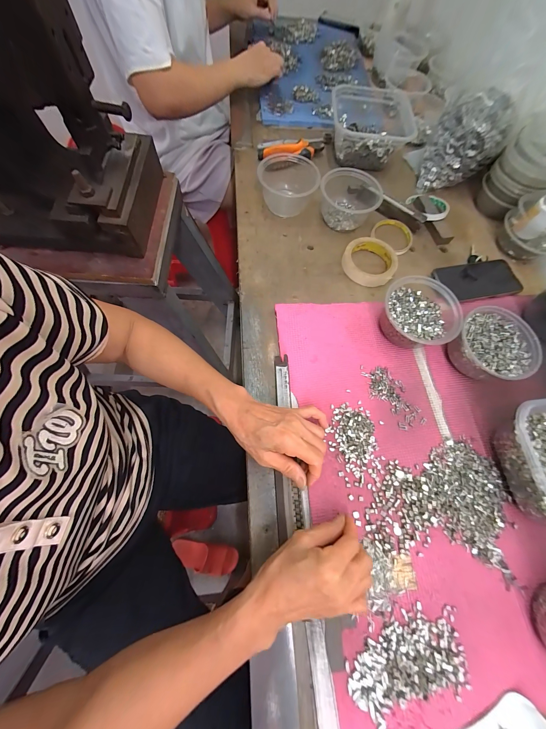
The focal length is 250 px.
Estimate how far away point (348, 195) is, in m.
0.470
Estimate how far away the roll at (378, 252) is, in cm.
47.5
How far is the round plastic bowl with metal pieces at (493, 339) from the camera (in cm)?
39.7
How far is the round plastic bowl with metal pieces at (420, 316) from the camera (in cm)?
40.6
